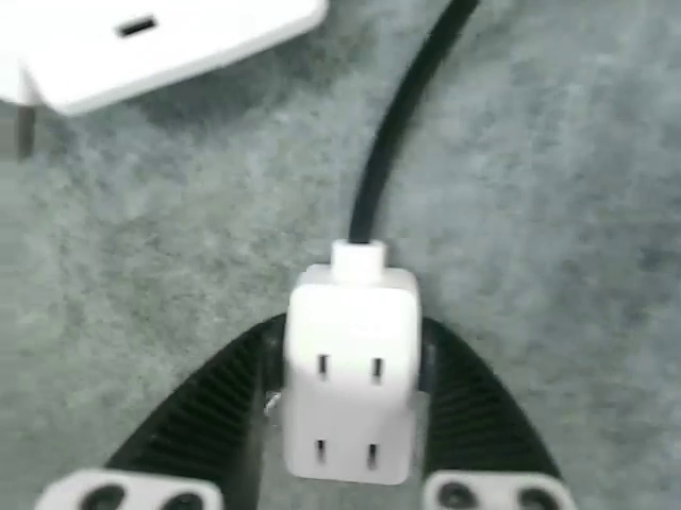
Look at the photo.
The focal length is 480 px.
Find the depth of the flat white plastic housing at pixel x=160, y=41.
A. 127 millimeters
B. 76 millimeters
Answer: B
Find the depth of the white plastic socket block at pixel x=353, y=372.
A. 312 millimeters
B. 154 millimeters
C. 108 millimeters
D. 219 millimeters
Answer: C
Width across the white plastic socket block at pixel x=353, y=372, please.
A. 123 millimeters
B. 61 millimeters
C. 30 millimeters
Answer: C
